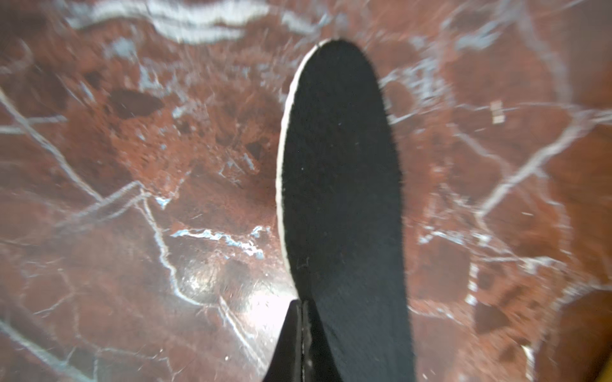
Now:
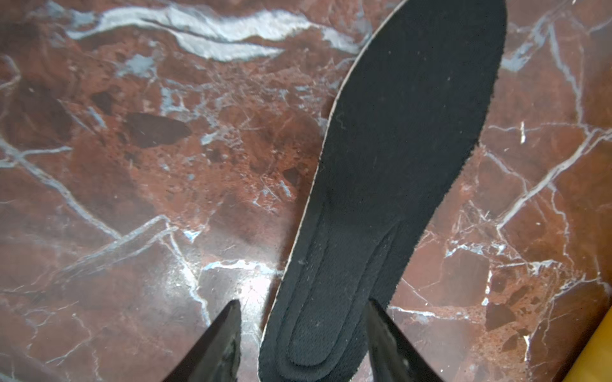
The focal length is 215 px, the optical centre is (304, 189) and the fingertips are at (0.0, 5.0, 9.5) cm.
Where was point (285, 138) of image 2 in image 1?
[248, 113]
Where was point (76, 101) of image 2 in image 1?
[71, 78]
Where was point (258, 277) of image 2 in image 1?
[223, 248]
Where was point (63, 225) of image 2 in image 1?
[55, 185]
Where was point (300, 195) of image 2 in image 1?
[263, 168]
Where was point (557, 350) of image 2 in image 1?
[570, 370]
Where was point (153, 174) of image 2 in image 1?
[131, 143]
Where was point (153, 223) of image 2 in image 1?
[130, 188]
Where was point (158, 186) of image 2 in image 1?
[134, 154]
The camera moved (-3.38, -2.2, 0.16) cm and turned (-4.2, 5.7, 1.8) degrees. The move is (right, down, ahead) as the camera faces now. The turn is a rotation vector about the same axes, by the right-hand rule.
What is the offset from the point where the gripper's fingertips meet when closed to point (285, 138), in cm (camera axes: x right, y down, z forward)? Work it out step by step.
In image 1: (248, 113)
Lens distortion: small
Corrected for the turn = (248, 113) rotated by (4.2, -5.7, -1.8) degrees = (220, 94)
Disparity in x = 220 − 285 = -65 px
Pixels from centre = 220 − 304 = -84 px
Depth = (focal length × move right − pixels from centre × move ahead) / disparity = (215 × (-3.38) − (-84) × 0.16) / (-65) = (-726.7 − (-13.44)) / (-65) = -713.26 / (-65) = 11.0 cm
Right of the camera = (x − centre x) × depth / focal length = (285 − 304) × 11.0 / 215 = -1.0 cm
Down from the camera = (y − centre y) × depth / focal length = (138 − 189) × 11.0 / 215 = -2.6 cm
Offset = (right, down, depth) − fingertips = (-1.0, -2.6, 11.0) − (0.0, 5.0, 9.5) = (-1.0, -7.6, 1.5) cm
If I closed now, would that point be between the fingertips? no
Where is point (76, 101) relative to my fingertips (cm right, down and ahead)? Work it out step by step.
In image 1: (71, 78)
Lens distortion: small
Corrected for the turn = (71, 78) rotated by (4.2, -5.7, -1.8) degrees = (1, 50)
Disparity in x = 1 − 76 = -75 px
Pixels from centre = 1 − 304 = -303 px
Depth = (focal length × move right − pixels from centre × move ahead) / disparity = (215 × (-3.38) − (-303) × 0.16) / (-75) = (-726.7 − (-48.48)) / (-75) = -678.22 / (-75) = 9.0 cm
Right of the camera ≈ -9.7 cm
Down from the camera ≈ -3.5 cm
Offset = (right, down, depth) − fingertips = (-9.7, -3.5, 9.0) − (0.0, 5.0, 9.5) = (-9.7, -8.5, -0.5) cm
If I closed now, would that point be between the fingertips? no
